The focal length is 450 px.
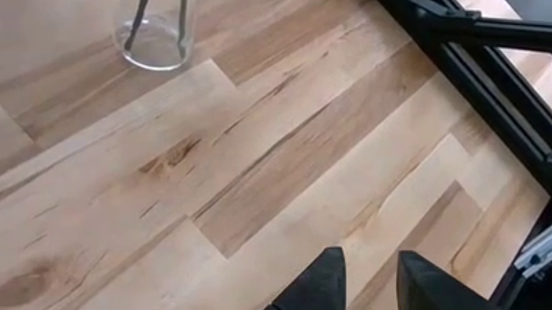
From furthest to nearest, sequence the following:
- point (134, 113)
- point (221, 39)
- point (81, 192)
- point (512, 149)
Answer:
point (512, 149)
point (221, 39)
point (134, 113)
point (81, 192)

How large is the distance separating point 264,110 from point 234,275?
13.9 centimetres

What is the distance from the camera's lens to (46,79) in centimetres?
33.6

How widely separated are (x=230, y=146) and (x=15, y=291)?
16.6 centimetres

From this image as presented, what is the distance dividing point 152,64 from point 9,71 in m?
0.092

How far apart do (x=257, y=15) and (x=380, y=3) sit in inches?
5.67

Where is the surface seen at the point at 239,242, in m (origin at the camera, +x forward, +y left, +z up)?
(0.328, 0.026, -0.064)

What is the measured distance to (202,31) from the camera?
39.5 centimetres

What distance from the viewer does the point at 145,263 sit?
0.304 metres

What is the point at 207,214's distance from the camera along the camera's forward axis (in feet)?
1.083

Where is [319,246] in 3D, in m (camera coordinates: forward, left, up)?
(0.345, -0.034, -0.071)

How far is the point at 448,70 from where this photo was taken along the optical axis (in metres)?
0.464

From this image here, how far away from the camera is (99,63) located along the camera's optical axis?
35.4 centimetres

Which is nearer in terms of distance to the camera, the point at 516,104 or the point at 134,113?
the point at 134,113

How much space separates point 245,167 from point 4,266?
0.164 metres

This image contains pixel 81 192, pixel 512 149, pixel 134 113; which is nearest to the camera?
pixel 81 192

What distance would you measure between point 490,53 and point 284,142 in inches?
10.47

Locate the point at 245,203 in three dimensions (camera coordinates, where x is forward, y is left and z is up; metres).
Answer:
(0.342, 0.022, -0.037)

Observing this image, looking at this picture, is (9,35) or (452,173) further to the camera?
(452,173)

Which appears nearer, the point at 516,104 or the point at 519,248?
the point at 519,248

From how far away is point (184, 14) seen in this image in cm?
33.5

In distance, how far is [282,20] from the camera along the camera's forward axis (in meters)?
0.427

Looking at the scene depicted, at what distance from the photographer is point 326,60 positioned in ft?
1.392
